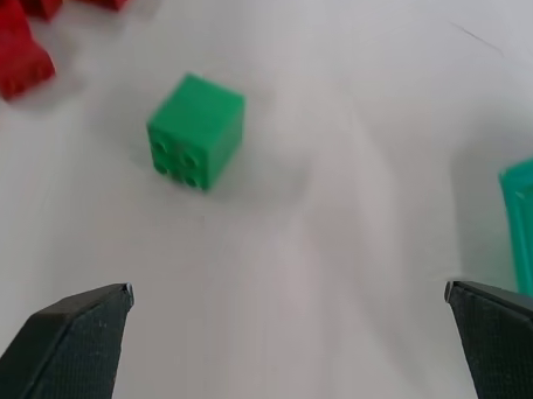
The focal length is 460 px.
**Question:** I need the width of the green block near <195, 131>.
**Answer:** Best guess: 0.041 m.

